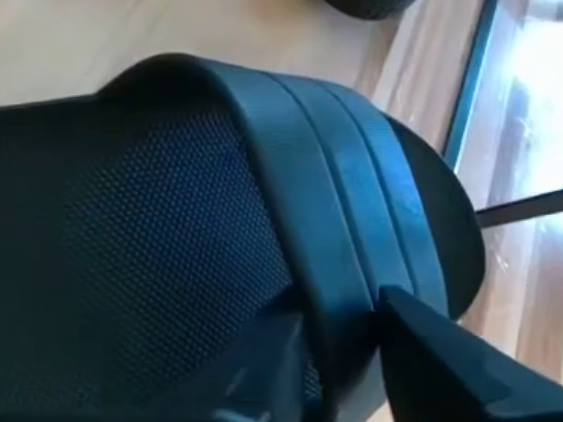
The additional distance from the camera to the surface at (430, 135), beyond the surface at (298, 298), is 5.2 inches.
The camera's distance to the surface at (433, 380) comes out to 2.8 inches.
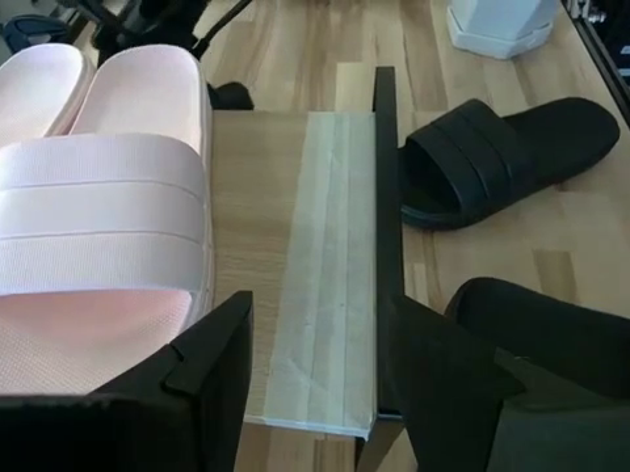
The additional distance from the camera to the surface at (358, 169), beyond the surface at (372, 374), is 3.0 inches.
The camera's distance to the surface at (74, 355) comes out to 6.7 inches.
